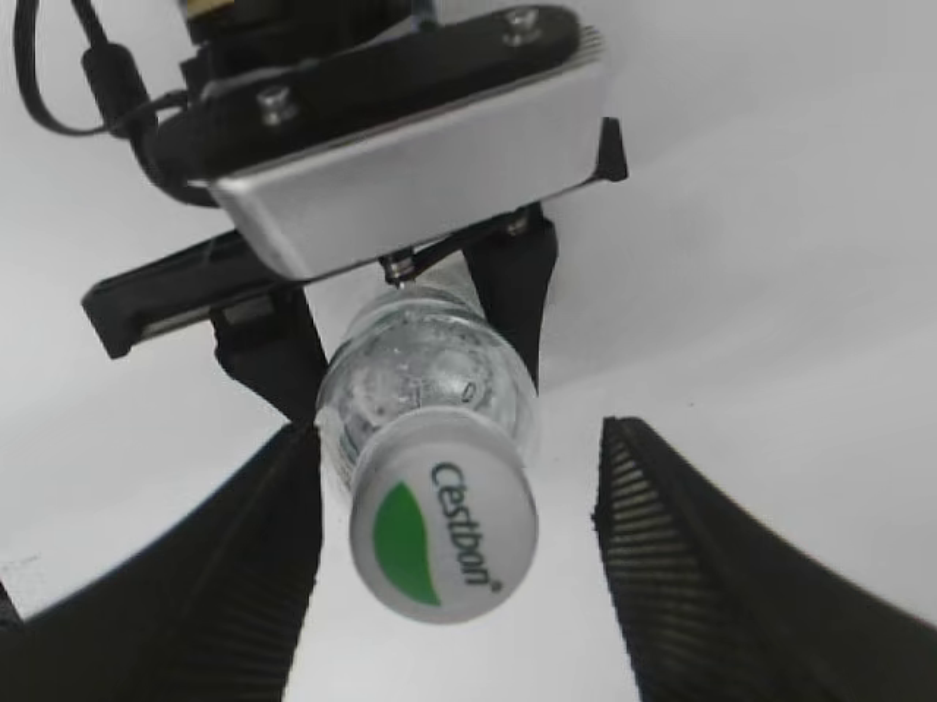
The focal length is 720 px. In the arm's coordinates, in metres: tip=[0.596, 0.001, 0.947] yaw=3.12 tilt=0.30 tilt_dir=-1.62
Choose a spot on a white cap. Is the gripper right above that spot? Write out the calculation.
White cap: at (442, 534)
Spot straight below the gripper: (465, 474)
Offset right in the image ≈ -0.004 m
Offset up in the image ≈ -0.006 m
Image right, in the arm's axes = (cos(yaw), sin(yaw)) = (cos(3.12), sin(3.12)) = (-1.000, 0.022)
Image up, in the arm's axes = (-sin(yaw), cos(yaw)) = (-0.022, -1.000)
Move = offset right × image right + offset up × image up = -0.004 × (-1.000, 0.022) + (-0.006) × (-0.022, -1.000) = (0.004, 0.006) m
New position = tip + move = (0.596, 0.001) + (0.004, 0.006) = (0.600, 0.007) m
Distance to move = √(0.004² + 0.006²) = 0.007 m
Lined up (within 0.02 m)? 0.007 < 0.02, so yes
